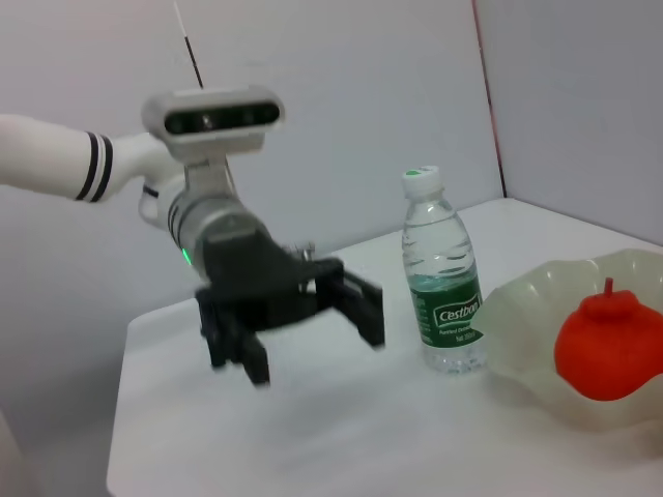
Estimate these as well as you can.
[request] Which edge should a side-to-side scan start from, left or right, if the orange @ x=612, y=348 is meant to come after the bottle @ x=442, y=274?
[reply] left
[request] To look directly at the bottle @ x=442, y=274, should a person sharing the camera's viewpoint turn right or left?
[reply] right
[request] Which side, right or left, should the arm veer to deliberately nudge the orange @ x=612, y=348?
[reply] right
